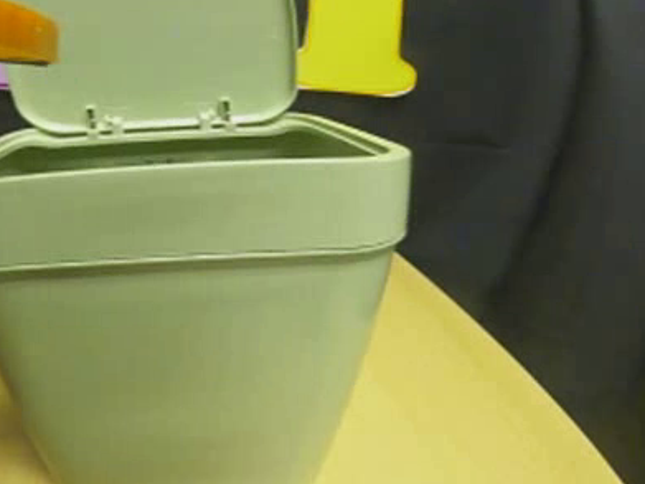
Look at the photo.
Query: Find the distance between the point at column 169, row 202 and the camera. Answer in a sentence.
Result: Along the camera's viewing axis, the point at column 169, row 202 is 17.2 cm out.
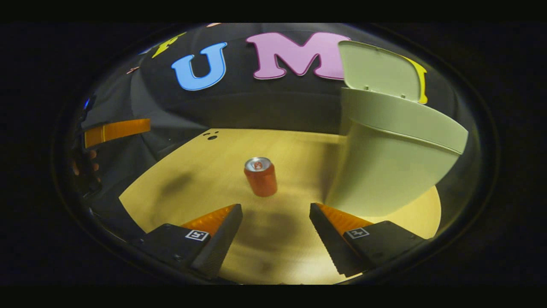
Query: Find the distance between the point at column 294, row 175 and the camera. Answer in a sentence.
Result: Along the camera's viewing axis, the point at column 294, row 175 is 40.1 cm out.
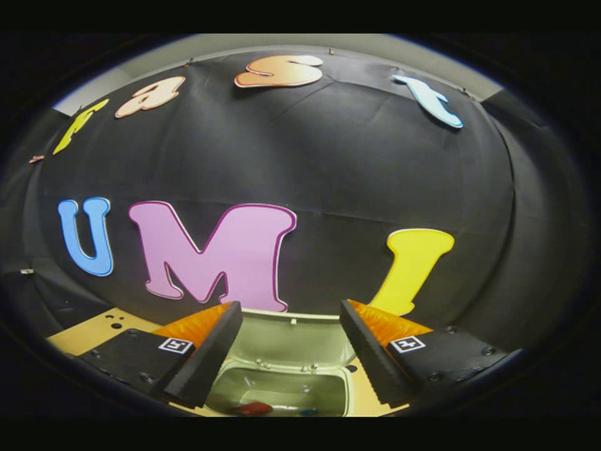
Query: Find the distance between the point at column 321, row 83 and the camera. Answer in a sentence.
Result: Along the camera's viewing axis, the point at column 321, row 83 is 29.2 cm out.
